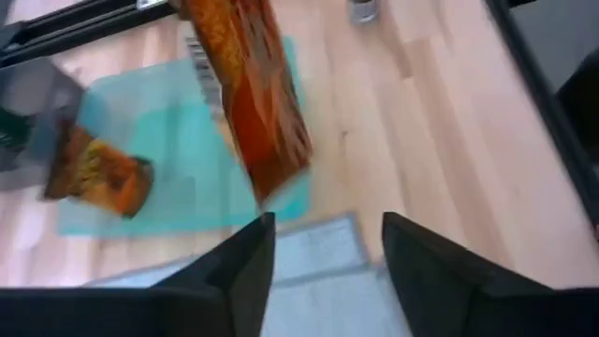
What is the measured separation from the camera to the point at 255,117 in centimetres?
8.8

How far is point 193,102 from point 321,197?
0.218 meters

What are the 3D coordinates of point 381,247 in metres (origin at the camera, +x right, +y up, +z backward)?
(0.073, -0.070, -0.280)

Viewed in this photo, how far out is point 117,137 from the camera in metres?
0.389

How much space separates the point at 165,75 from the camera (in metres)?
0.425

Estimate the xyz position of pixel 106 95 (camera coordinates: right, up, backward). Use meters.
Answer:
(-0.238, 0.092, -0.365)

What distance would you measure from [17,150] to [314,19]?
0.466m

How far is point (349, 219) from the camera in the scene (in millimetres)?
295

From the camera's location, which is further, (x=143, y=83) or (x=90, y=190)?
(x=143, y=83)

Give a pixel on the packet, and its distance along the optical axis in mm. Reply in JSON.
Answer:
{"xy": [257, 103], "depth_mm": 87}

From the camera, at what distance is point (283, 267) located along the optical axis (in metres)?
0.294

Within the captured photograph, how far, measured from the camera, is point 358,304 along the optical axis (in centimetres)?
26.5

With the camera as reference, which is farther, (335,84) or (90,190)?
(335,84)

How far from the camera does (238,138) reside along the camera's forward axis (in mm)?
88

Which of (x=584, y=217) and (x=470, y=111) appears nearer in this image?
(x=584, y=217)

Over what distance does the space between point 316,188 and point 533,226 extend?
19.4 cm

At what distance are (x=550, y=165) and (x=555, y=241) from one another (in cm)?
6.7

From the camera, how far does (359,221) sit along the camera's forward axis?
29.3 cm
